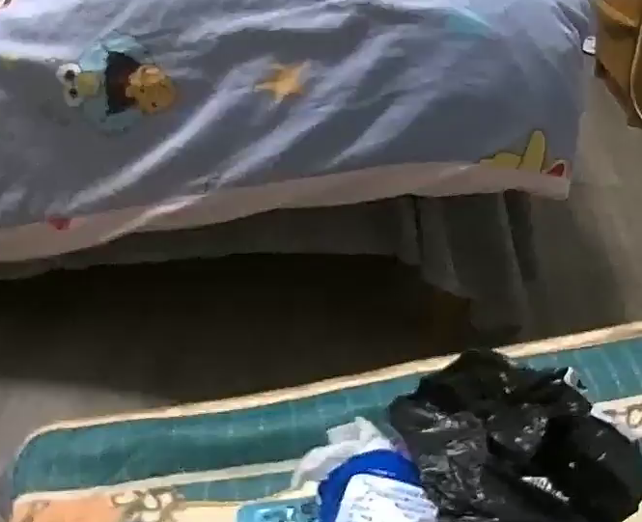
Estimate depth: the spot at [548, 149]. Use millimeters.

488 millimeters.

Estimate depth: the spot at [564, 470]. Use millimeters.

225 millimeters.

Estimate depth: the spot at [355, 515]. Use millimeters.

213 millimeters.

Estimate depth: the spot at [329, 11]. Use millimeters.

530 millimeters.

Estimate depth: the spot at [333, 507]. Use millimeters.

221 millimeters.

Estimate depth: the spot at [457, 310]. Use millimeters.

721 millimeters.

